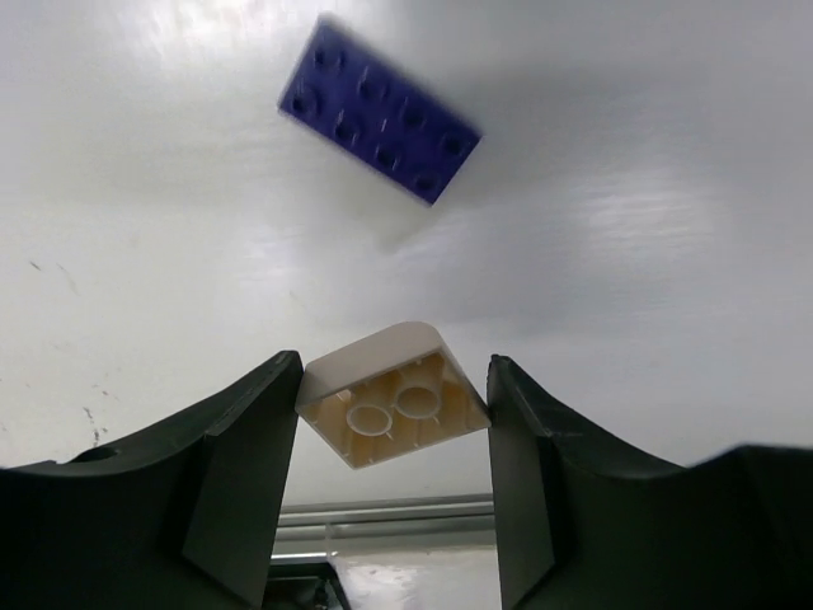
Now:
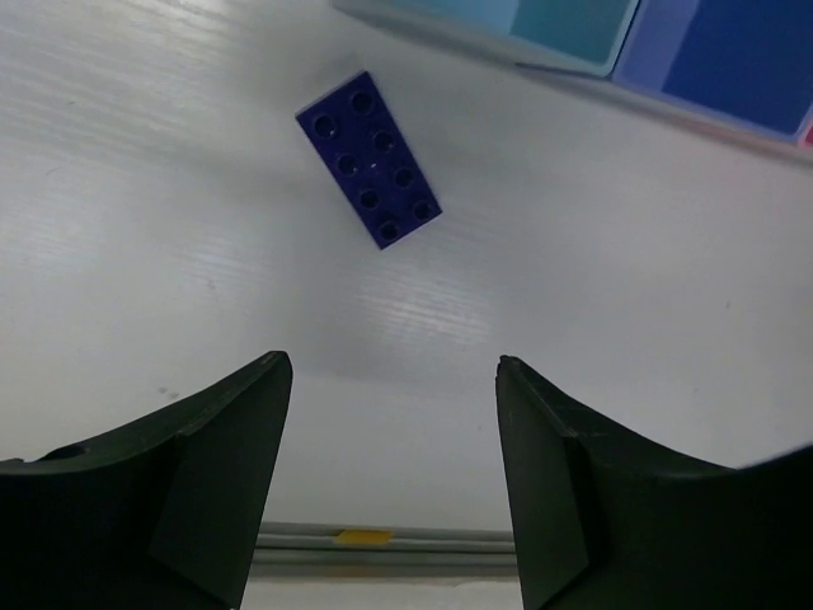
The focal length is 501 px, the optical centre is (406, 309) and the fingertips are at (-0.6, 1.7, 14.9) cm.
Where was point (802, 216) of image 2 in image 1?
out of view
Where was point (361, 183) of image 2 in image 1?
[373, 145]
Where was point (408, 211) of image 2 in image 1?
[435, 153]
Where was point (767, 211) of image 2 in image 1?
out of view
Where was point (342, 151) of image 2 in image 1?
[336, 120]
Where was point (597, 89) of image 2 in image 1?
out of view
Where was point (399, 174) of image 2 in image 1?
[406, 117]
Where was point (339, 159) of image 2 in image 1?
[335, 129]
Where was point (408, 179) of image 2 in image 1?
[420, 118]
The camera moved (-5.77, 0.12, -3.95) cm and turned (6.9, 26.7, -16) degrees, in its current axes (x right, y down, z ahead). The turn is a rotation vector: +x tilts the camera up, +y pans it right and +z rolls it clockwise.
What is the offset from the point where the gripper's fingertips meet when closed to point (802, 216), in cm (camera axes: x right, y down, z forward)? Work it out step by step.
Same point in image 1: out of view, so can't triangulate
Estimated depth ~ 26.9 cm
Right of the camera ~ 21.6 cm
Down from the camera ~ -5.1 cm
From the fingertips = (right, down, depth) - fingertips = (21.6, -5.1, 26.9) - (-0.6, 1.7, 14.9) = (22.2, -6.8, 12.0) cm
If I closed now, would that point be between the fingertips? no
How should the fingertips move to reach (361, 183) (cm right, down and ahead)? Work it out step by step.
Same point in image 1: (373, 145)
Lens distortion: small
With the camera's turn undone = (373, 145) rotated by (-6.9, -26.7, 16) degrees = (167, 156)
Disparity in x = 167 - 361 = -194 px
Pixels from centre = 167 - 406 = -239 px
Depth = (focal length * move right - pixels from centre * move ahead) / disparity = (501 * (-5.77) - (-239) * (-3.95)) / (-194) = (-2890.77 - 944.05) / (-194) = -3834.82 / (-194) = 19.8 cm
Right of the camera = (x - centre x) * depth / focal length = (361 - 406) * 19.8 / 501 = -1.8 cm
Down from the camera = (y - centre y) * depth / focal length = (183 - 309) * 19.8 / 501 = -5.0 cm
From the fingertips = (right, down, depth) - fingertips = (-1.8, -5.0, 19.8) - (-0.6, 1.7, 14.9) = (-1.2, -6.7, 4.9) cm
If I closed now, would that point be between the fingertips? no
